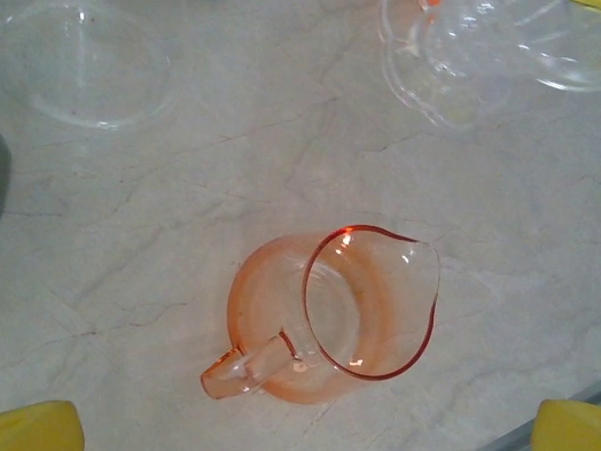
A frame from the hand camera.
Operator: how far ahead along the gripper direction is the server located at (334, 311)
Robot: ~19 centimetres
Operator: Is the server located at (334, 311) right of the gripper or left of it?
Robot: right
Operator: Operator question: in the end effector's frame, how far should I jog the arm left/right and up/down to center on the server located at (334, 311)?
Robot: right 2 centimetres; down 9 centimetres
